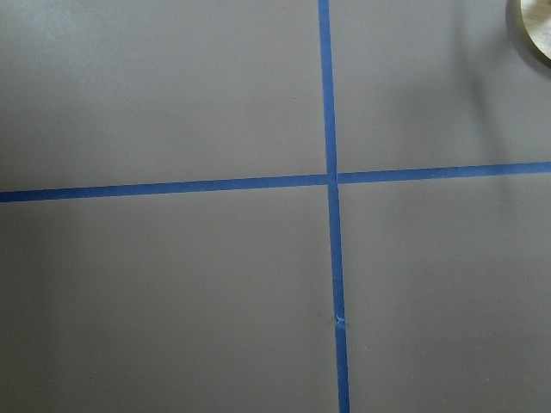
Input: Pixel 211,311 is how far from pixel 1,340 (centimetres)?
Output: 20.5
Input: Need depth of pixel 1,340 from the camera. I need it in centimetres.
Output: 38.1
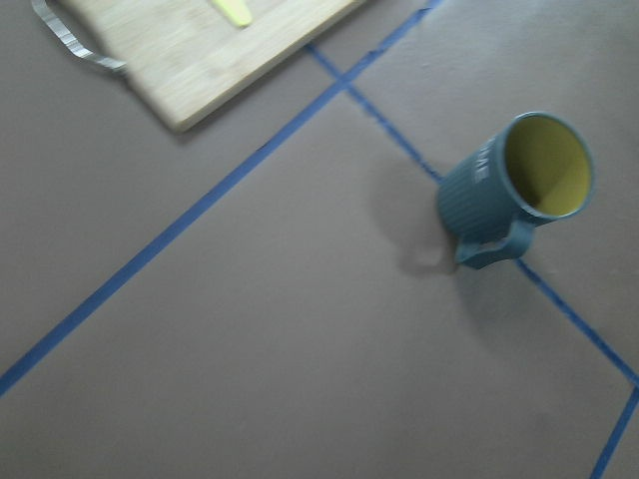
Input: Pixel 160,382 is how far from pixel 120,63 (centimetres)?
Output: 24.3
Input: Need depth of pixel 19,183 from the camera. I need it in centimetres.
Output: 33.0
